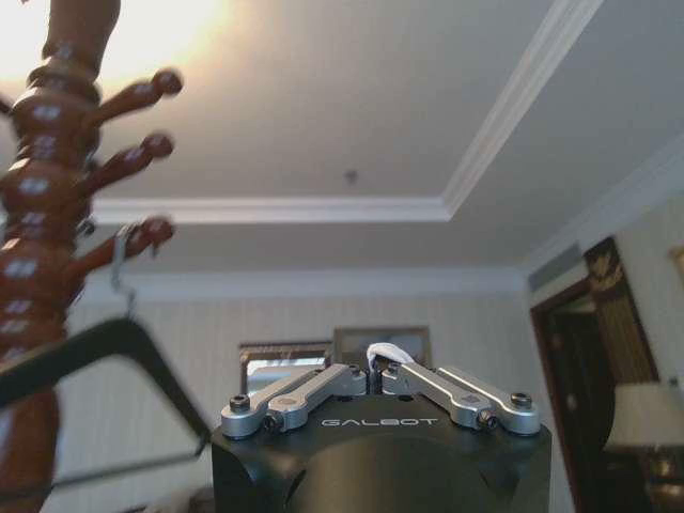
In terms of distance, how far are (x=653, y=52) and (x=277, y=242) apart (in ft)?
7.58

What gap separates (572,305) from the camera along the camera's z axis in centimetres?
347.1

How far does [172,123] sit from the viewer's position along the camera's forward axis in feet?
6.66

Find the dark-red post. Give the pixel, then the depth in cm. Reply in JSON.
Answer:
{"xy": [43, 214], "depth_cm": 43.4}

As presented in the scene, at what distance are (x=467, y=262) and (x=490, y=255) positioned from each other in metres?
0.20

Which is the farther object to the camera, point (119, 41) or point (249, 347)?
point (249, 347)

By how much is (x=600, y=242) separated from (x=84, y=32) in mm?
3106

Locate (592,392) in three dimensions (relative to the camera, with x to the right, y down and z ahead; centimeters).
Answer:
(197.0, 103.2, 331.9)

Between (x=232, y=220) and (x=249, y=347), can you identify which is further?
(x=249, y=347)

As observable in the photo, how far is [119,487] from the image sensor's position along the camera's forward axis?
2.94 m

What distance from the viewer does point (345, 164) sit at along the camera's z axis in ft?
8.02

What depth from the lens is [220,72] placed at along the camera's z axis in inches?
69.36

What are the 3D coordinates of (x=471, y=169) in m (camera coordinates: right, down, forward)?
(0.749, -0.548, 2.468)

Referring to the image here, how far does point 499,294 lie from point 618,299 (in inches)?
46.67

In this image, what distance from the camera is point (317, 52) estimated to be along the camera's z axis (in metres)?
1.71

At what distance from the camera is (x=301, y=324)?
11.561ft

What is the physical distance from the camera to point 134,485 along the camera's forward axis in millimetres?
2958
